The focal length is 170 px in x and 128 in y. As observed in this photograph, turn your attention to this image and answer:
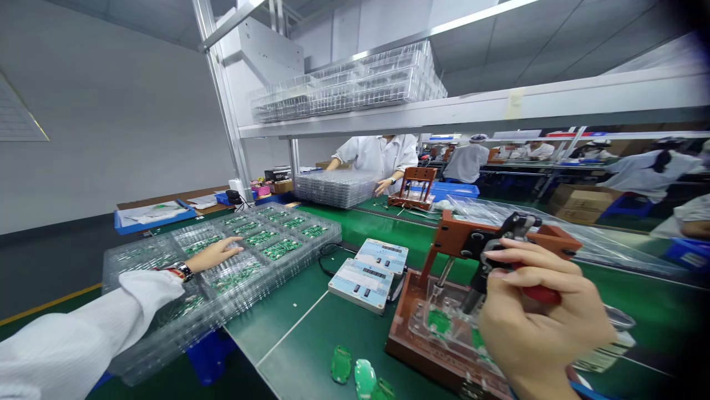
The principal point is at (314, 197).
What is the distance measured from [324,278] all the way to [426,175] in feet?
2.60

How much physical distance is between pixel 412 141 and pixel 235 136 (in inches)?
41.28

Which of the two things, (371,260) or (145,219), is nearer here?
(371,260)

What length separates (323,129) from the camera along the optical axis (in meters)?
0.49

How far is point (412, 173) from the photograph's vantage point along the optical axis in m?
0.88

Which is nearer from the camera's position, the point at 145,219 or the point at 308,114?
the point at 308,114

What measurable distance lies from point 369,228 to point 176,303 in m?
1.31

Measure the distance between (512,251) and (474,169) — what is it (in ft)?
14.04

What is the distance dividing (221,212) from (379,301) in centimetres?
86.3

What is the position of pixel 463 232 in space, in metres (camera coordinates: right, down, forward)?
(0.208, 0.064, 0.241)

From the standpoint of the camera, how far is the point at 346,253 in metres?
0.53

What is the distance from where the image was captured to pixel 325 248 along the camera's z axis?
517 millimetres

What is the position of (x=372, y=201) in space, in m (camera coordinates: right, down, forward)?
(0.340, 0.023, 1.023)

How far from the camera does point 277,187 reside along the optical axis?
118.1 centimetres

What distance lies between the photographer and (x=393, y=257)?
46.3cm

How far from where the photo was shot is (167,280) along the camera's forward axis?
28.6 centimetres

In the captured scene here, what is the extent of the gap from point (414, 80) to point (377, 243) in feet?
1.66

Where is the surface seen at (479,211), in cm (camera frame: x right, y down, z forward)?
(79.1, 8.2, 82.5)

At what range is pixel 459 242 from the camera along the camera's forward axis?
0.25 metres

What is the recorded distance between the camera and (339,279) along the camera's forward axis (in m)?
0.40
